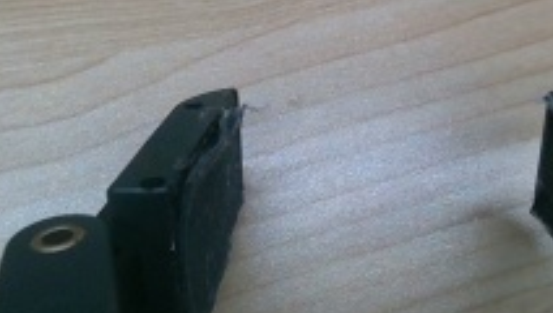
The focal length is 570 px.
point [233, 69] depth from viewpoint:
12.5 centimetres
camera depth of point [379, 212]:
11.0 centimetres
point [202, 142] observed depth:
8.0 centimetres
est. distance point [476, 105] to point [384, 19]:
3.0 centimetres
